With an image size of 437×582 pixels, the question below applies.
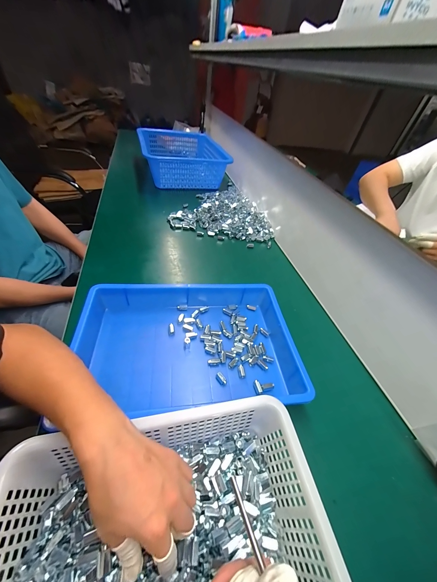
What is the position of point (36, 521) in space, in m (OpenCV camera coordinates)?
(-0.194, 0.246, 0.229)

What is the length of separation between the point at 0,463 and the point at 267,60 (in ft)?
2.79

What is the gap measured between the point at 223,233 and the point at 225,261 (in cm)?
11.9

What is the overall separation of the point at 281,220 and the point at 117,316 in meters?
0.59

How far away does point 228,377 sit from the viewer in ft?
1.27

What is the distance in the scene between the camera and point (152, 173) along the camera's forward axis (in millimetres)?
833

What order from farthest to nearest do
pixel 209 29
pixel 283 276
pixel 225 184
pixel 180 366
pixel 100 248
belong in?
pixel 209 29
pixel 225 184
pixel 283 276
pixel 100 248
pixel 180 366

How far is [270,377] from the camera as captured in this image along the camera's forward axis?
0.40 m

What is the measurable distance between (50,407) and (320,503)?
0.976 ft

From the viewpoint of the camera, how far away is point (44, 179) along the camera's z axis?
1312 mm

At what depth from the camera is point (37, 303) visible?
598mm

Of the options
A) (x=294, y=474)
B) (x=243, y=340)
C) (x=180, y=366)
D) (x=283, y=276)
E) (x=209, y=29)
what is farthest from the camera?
(x=209, y=29)

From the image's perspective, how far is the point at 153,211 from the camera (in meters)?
0.77

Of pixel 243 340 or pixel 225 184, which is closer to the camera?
pixel 243 340

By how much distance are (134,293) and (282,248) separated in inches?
19.25

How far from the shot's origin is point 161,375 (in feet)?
1.23

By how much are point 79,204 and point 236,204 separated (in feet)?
3.56

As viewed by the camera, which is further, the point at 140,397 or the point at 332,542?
the point at 140,397

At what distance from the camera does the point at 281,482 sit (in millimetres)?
269

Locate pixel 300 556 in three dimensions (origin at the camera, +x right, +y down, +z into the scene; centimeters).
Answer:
(8.9, 28.6, 23.1)

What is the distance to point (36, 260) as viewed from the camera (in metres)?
0.66

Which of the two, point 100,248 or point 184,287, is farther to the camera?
point 100,248

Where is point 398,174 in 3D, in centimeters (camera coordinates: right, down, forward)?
(69.1, -44.8, 82.5)
